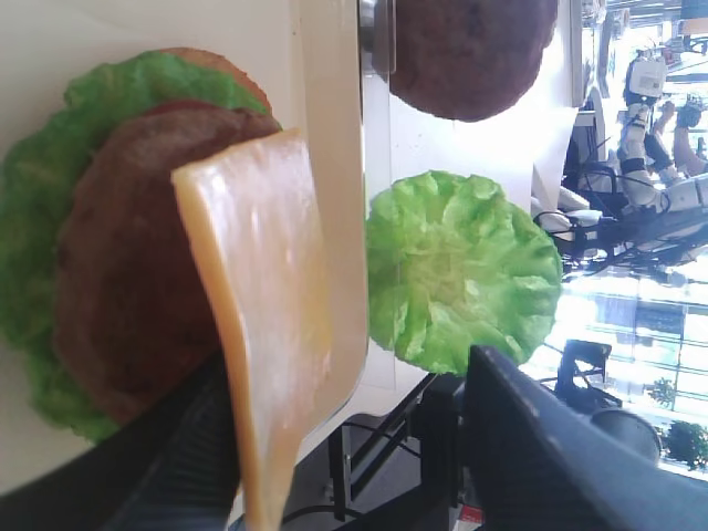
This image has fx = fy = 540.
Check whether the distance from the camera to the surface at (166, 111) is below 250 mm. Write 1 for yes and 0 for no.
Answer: 1
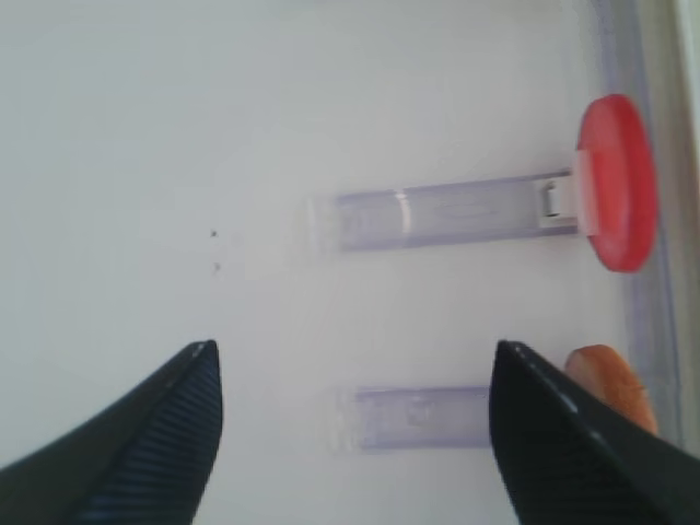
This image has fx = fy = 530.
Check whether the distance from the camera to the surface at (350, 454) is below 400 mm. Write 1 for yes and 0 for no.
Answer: 1
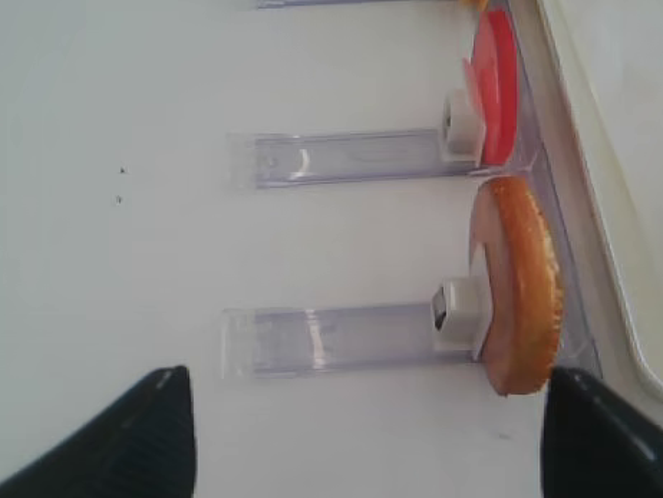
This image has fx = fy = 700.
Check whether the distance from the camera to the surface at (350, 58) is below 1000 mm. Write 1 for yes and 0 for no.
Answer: 1
